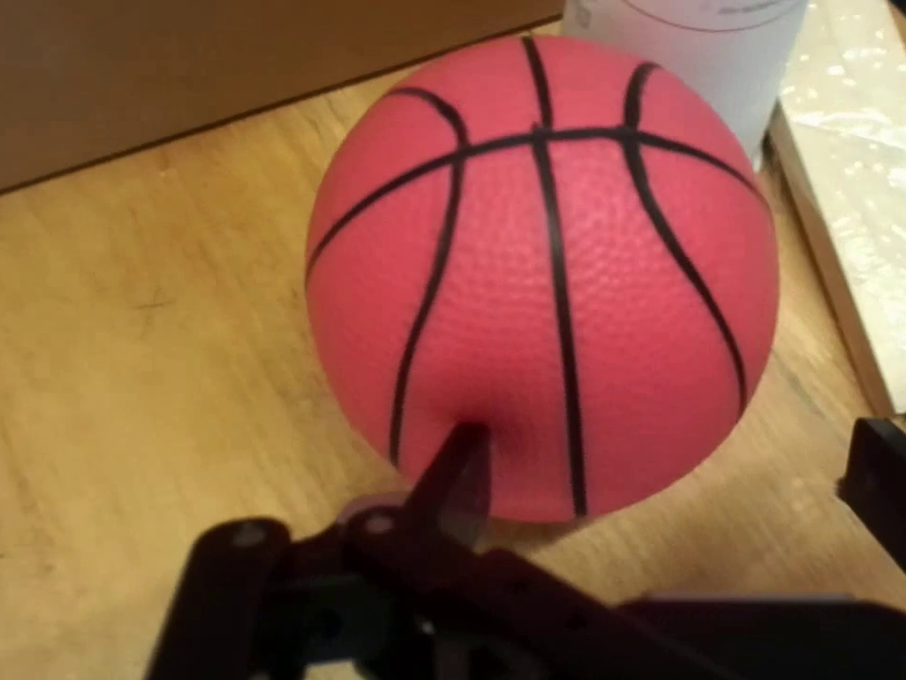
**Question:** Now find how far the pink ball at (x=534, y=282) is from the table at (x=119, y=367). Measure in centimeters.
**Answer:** 16.4 cm

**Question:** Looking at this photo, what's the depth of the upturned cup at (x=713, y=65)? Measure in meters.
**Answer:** 0.191 m

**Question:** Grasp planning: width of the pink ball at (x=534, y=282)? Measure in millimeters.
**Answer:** 106 mm

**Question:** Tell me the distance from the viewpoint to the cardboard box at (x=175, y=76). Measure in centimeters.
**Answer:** 23.2 cm

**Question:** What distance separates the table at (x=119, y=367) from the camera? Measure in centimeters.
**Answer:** 22.6 cm

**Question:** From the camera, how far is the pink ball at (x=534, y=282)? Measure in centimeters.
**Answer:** 13.4 cm

